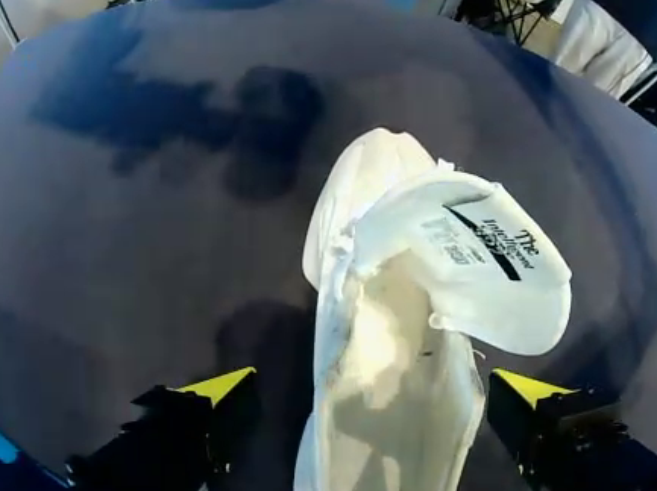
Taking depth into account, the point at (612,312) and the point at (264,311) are 14 in apart.
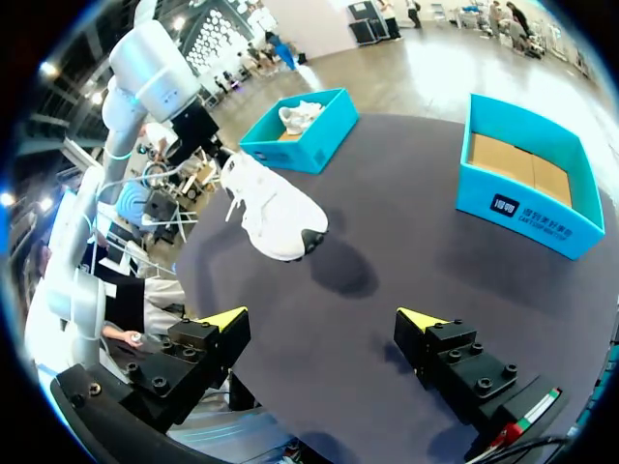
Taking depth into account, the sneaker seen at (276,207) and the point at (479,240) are 16 in apart.
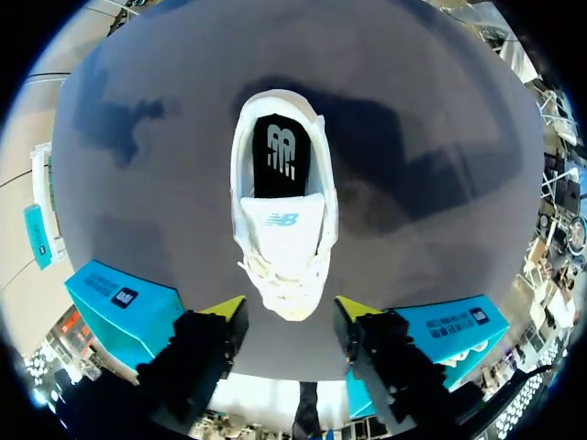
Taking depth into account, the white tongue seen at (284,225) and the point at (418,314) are 13 in apart.
